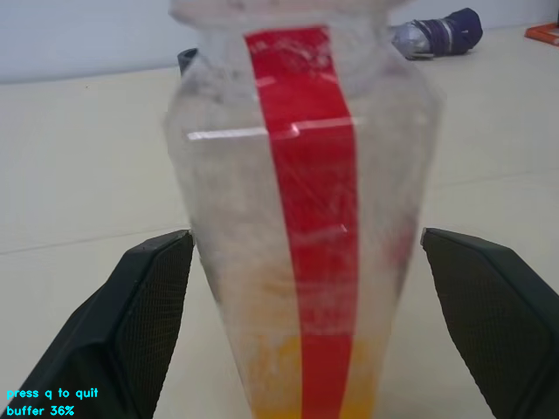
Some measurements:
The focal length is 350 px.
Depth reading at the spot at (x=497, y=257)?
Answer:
about 7.3 centimetres
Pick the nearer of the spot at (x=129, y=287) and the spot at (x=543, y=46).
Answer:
the spot at (x=129, y=287)
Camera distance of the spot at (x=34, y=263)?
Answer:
about 21.2 centimetres
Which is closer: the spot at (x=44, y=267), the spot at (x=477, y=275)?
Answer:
the spot at (x=477, y=275)
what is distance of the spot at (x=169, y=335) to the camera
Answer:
about 7.7 centimetres
